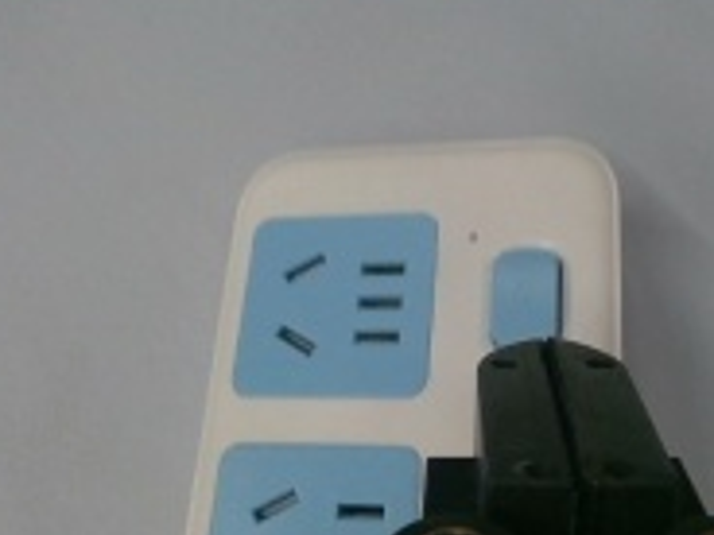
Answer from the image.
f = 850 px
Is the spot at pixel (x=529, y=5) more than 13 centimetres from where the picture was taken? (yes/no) Yes
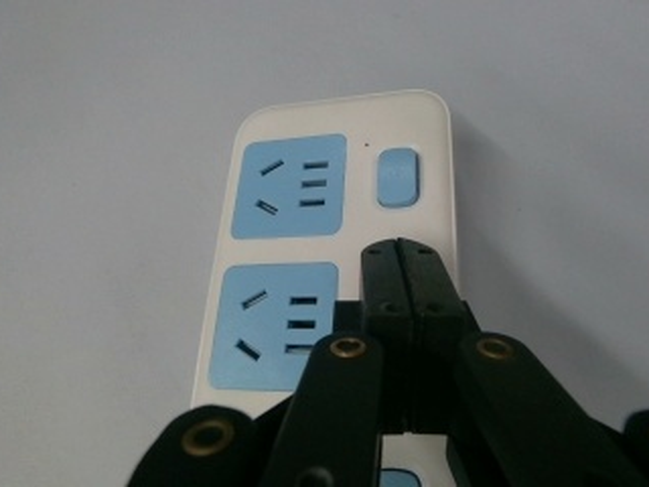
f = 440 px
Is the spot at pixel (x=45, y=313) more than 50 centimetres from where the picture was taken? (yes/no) No
